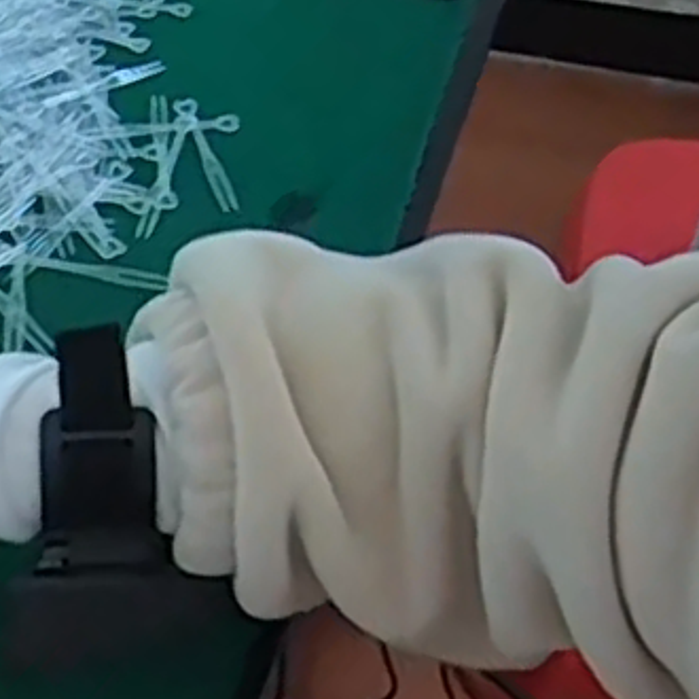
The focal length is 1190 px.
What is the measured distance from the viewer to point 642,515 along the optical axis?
0.335m

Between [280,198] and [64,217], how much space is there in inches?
4.13

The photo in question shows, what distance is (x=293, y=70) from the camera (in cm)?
62.2

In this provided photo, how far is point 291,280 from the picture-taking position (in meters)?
0.377

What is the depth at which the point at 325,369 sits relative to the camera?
35.8 cm

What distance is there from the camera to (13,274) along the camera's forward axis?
52.7 centimetres

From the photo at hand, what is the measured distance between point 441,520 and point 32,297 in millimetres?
238

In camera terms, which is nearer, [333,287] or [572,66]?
[333,287]

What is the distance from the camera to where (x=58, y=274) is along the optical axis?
529mm

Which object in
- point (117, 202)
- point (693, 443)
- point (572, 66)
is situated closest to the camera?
point (693, 443)

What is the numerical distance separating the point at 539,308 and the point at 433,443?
0.167 ft

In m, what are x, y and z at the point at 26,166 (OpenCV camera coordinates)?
(-0.158, -0.089, 0.562)

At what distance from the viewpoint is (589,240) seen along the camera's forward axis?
3.537 feet

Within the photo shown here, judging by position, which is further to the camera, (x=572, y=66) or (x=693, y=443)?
(x=572, y=66)

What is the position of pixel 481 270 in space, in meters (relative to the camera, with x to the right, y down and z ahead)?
(0.040, -0.025, 0.372)

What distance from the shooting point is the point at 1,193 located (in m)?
0.552

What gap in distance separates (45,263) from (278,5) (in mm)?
212

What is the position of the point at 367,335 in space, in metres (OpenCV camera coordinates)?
(0.005, -0.005, 0.361)

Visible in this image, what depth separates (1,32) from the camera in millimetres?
623

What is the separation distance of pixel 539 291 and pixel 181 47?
343 mm

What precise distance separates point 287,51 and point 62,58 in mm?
122

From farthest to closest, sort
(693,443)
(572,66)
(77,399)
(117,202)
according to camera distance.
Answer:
1. (572,66)
2. (117,202)
3. (77,399)
4. (693,443)

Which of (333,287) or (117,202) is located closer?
(333,287)
